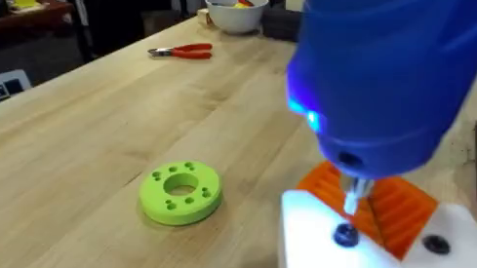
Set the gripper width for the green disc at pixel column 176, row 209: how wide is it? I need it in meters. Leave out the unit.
0.085
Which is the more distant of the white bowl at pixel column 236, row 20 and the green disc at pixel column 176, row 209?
white bowl
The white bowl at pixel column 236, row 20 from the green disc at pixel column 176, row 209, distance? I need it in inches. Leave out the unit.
22.8
